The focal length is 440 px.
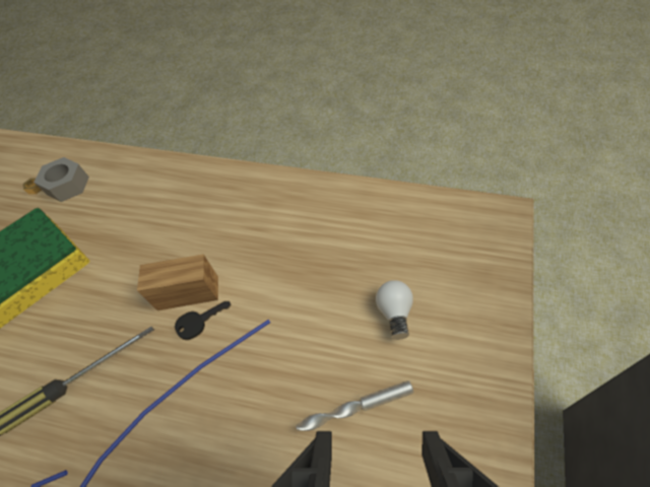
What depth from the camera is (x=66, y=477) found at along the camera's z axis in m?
0.27

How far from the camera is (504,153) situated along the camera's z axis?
3.820 feet

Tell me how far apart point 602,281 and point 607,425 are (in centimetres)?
41.7

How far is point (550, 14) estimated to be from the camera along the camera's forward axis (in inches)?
58.77

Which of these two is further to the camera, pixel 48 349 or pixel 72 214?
pixel 72 214

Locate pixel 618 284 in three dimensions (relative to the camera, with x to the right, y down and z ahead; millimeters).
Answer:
(646, 91, 924)

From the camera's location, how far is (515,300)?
0.976ft

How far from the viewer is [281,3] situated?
168.8cm

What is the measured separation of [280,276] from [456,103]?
3.744ft

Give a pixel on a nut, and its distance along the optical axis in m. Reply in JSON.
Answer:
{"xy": [65, 186], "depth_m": 0.384}

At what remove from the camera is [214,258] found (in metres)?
0.34

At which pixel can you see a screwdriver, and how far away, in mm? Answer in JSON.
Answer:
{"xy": [46, 395], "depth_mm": 287}

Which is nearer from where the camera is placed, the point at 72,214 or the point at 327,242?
the point at 327,242

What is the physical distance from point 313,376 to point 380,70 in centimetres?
131.2

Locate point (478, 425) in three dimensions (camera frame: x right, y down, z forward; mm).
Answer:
(92, 109, 257)

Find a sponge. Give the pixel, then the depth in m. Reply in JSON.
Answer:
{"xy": [3, 276], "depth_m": 0.325}

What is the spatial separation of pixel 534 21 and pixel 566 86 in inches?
13.92

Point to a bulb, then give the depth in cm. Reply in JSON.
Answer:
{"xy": [395, 306], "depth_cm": 28.2}

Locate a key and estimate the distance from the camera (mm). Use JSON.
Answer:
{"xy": [196, 321], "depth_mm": 313}

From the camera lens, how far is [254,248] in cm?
34.6

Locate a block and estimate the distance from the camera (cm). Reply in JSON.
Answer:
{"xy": [178, 282], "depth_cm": 29.8}

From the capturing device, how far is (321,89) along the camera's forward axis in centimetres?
138.6
